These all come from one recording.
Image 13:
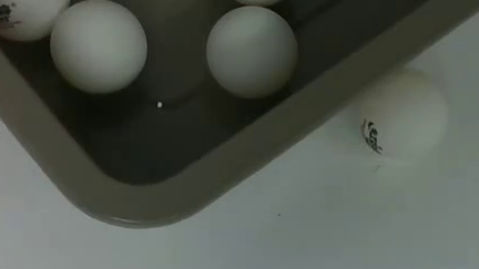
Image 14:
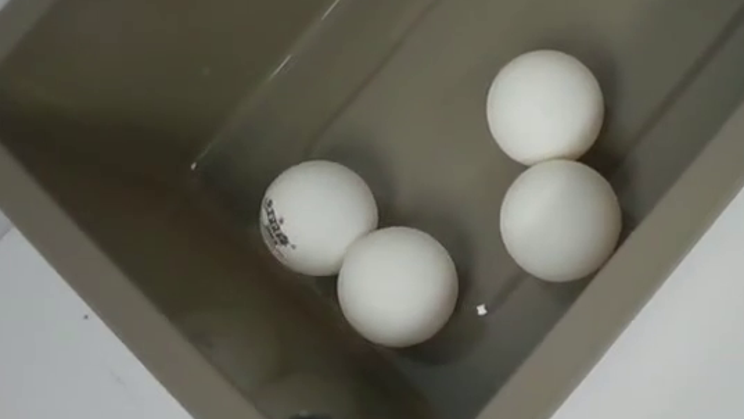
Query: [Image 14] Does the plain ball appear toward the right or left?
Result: right
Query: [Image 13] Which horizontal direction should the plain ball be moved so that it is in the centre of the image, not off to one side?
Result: right
